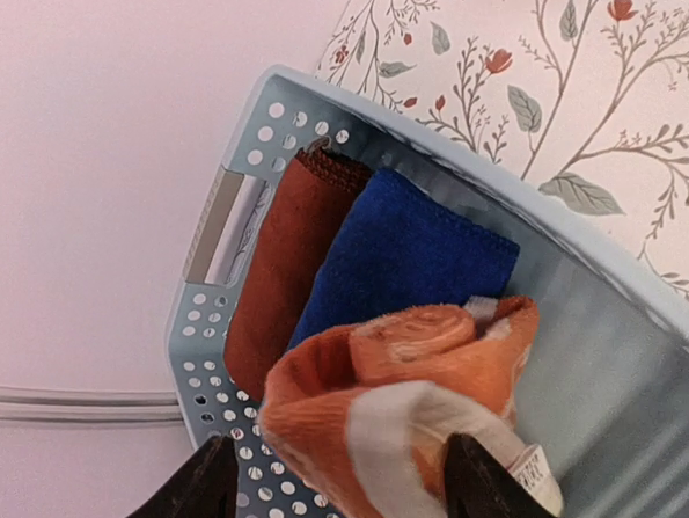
### What distance separates the spot at 426,50 from the camera?
The z-distance from the camera to the spot at 426,50 is 223 mm.

### Depth-wise, which is further back, the spot at 557,33 or the spot at 279,493?
Comparing how far the spot at 557,33 and the spot at 279,493 are from the camera, the farther is the spot at 279,493.

### How far would I have to move to get from the spot at 316,241 to the spot at 526,272 in a straight line?
The spot at 526,272 lies at a distance from the spot at 316,241 of about 99 mm.

